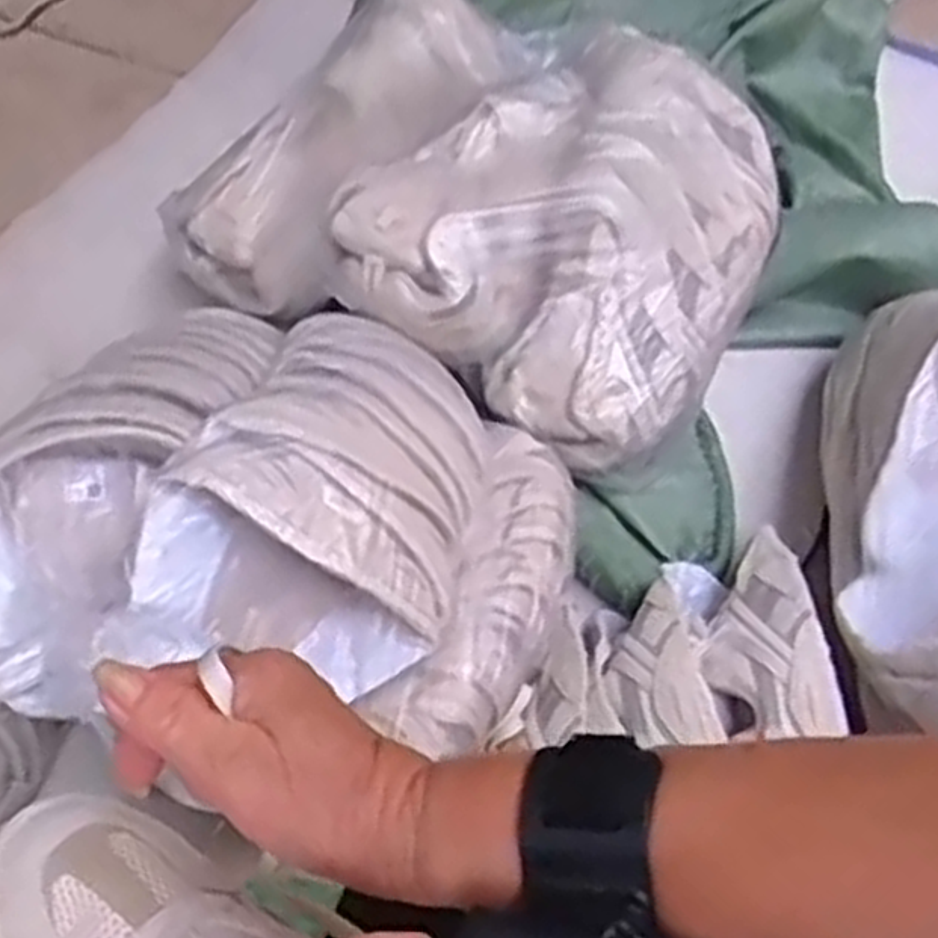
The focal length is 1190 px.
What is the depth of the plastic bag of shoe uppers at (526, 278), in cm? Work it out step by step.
Edge pixels: (359, 171), (693, 417)
True size ≈ 33.2 cm
Size in pixels = √((693 − 359)² + (417 − 171)²) = 415 px
Depth = focal length × true size / size in pixels = 1190 × 33.2 / 415 = 95.2 cm
